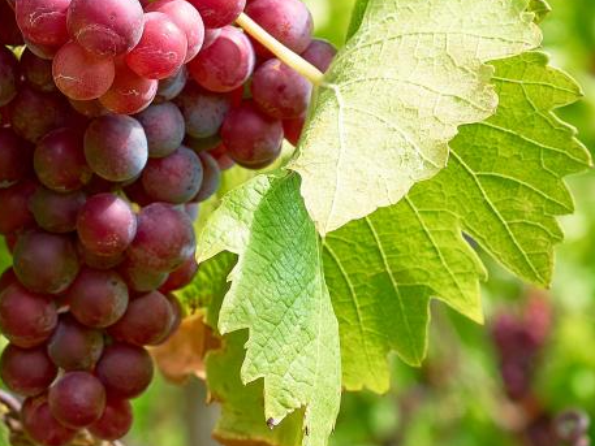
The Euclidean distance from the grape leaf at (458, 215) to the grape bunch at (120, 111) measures 103 mm.
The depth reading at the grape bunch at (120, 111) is 545 mm.
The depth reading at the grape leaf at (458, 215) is 595 mm.
